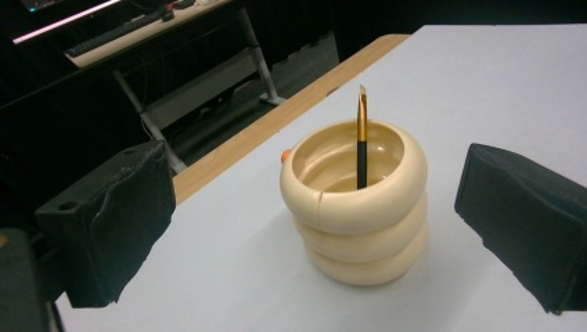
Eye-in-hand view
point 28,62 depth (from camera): 134 cm
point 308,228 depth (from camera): 21 cm
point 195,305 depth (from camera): 27 cm
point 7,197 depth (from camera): 124 cm
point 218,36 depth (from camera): 176 cm
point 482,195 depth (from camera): 8 cm
